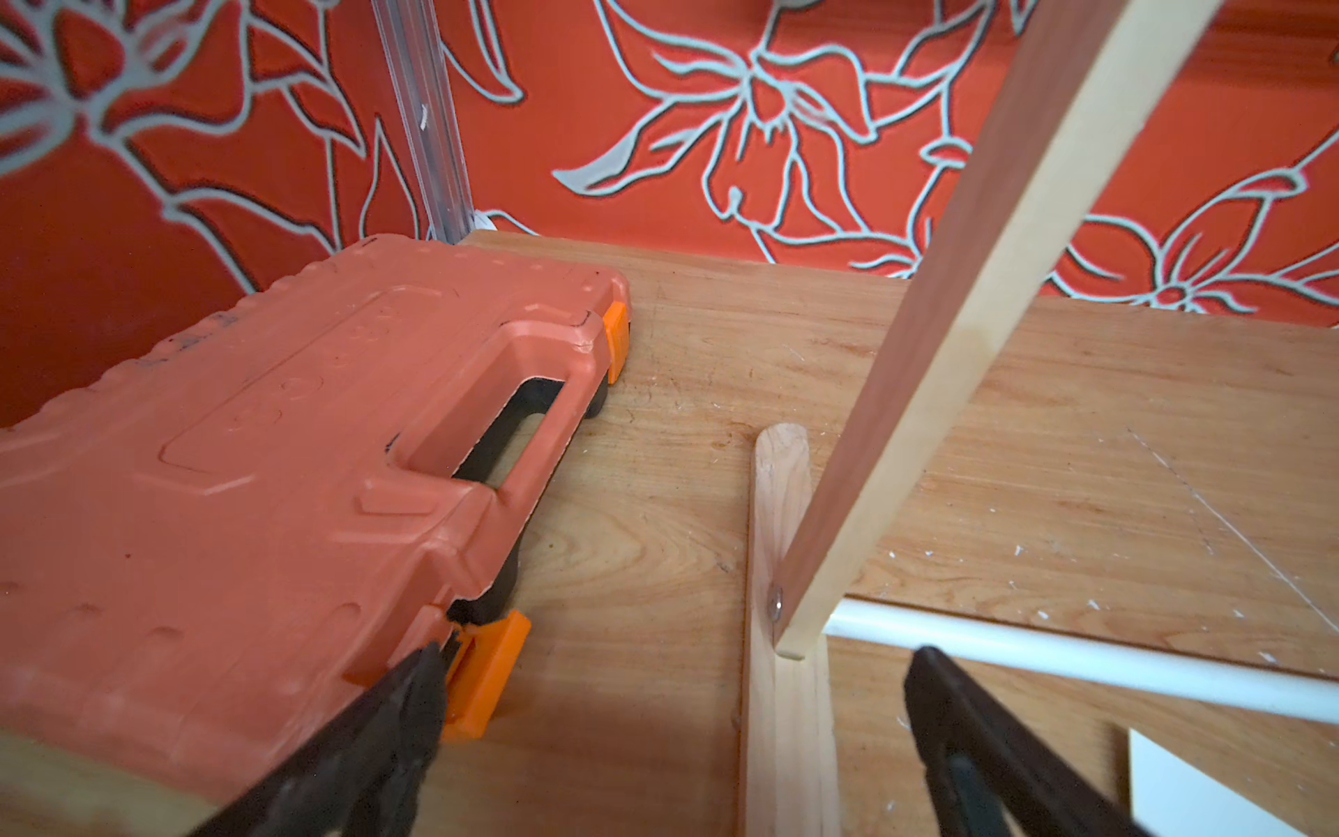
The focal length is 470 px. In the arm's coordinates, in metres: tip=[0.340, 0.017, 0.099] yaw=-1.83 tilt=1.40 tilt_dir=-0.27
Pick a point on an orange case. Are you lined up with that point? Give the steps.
Orange case: at (244, 533)
Going straight down, the gripper lands at: (665, 812)
Offset right in the image ~ -0.135 m
Offset up in the image ~ 0.049 m
Image right, in the arm's axes = (cos(yaw), sin(yaw)) = (cos(-1.83), sin(-1.83)) = (-0.256, -0.967)
Image up, in the arm's axes = (-sin(yaw), cos(yaw)) = (0.967, -0.256)
Move = offset right * image right + offset up * image up = -0.135 * (-0.256, -0.967) + 0.049 * (0.967, -0.256) = (0.082, 0.118) m
Target = tip + move = (0.340, 0.017) + (0.082, 0.118) = (0.422, 0.135) m
Distance to move = sqrt(0.082**2 + 0.118**2) = 0.144 m
Lined up (within 0.02 m)? 0.144 >= 0.02, so no
